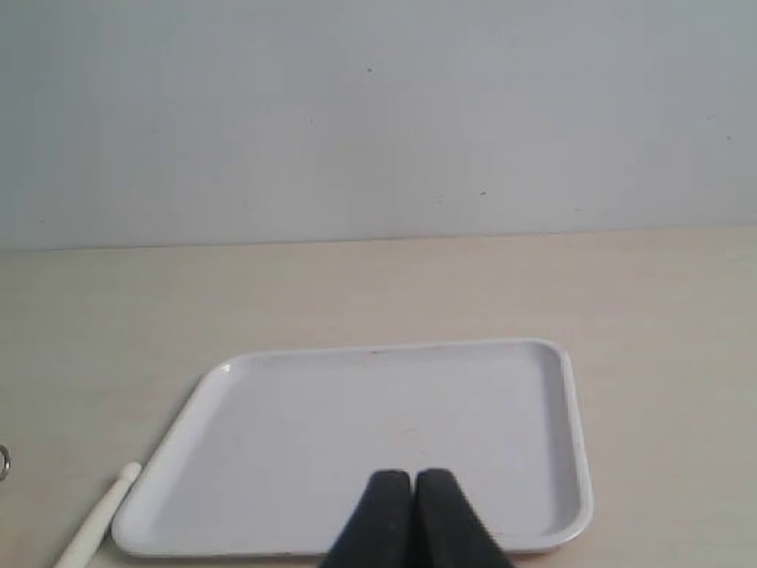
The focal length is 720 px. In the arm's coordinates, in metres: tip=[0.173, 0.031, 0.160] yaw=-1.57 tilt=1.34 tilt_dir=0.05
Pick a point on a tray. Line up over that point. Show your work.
Tray: pixel (258, 472)
Where the gripper would land: below the picture
Offset right in the picture ≈ -0.122 m
Offset up in the picture ≈ 0.230 m
Picture right, in the arm's axes = (cos(yaw), sin(yaw)) = (cos(-1.57), sin(-1.57)) = (0.001, -1.000)
Picture up, in the arm's axes = (-sin(yaw), cos(yaw)) = (1.000, 0.001)
Move = offset right * picture right + offset up * picture up = -0.122 * (0.001, -1.000) + 0.230 * (1.000, 0.001) = (0.230, 0.122) m
Goal = tip + move = (0.173, 0.031) + (0.230, 0.122) = (0.403, 0.153) m
Length of the move = sqrt(0.230^2 + 0.122^2) = 0.260 m
Lined up to begin with (within 0.02 m)? 0.260 >= 0.02, so no
